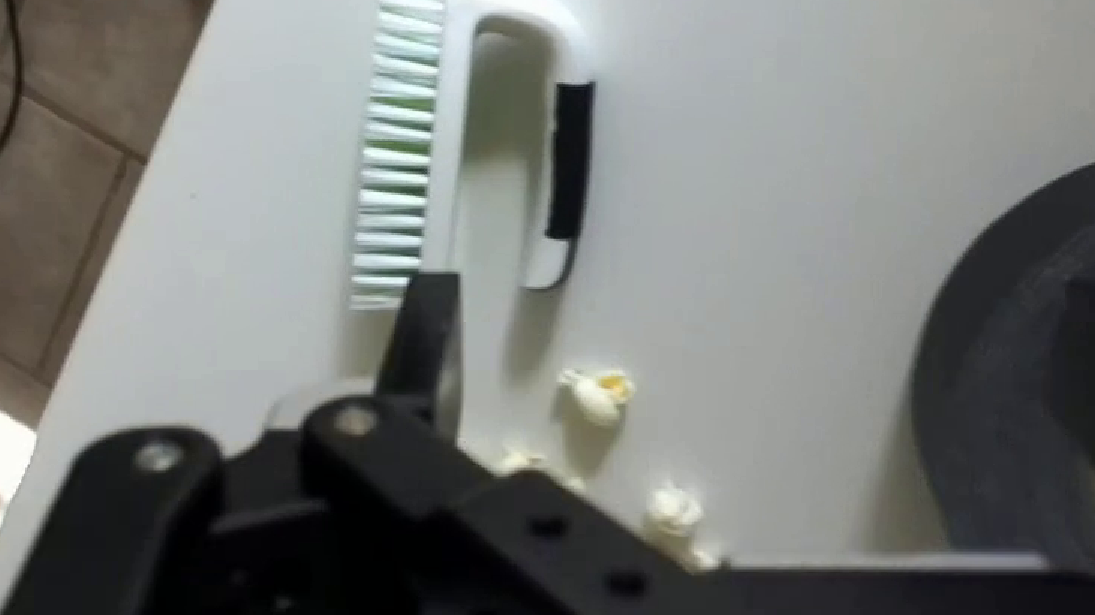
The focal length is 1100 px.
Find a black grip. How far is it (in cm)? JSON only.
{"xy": [574, 95], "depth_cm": 32.0}
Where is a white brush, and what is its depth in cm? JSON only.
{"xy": [435, 12], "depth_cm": 31.3}
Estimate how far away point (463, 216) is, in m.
0.355
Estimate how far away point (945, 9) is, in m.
0.315
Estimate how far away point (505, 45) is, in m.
0.340
